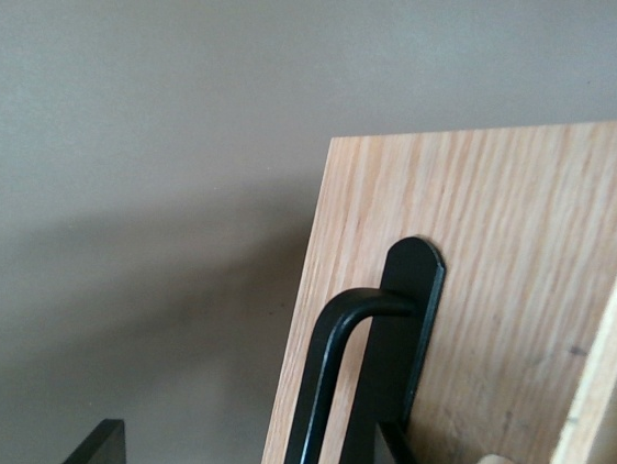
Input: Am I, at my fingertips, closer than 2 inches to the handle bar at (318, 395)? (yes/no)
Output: yes
